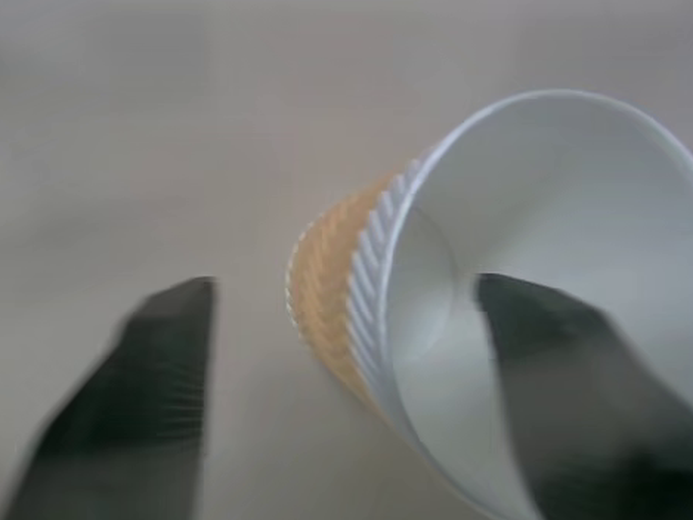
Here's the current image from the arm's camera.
**whether the surface at (311, 144) is farther from the viewer than the surface at (197, 392)
(1) No (2) Yes**
2

**Can you tell how far the surface at (89, 142) is from the camera?
(1) 15.3 cm (2) 42.1 cm (3) 30.0 cm (4) 21.4 cm**
1

**Of the surface at (262, 39) and the surface at (584, 22), is the latter farther from the camera?
(1) Yes (2) No**
1

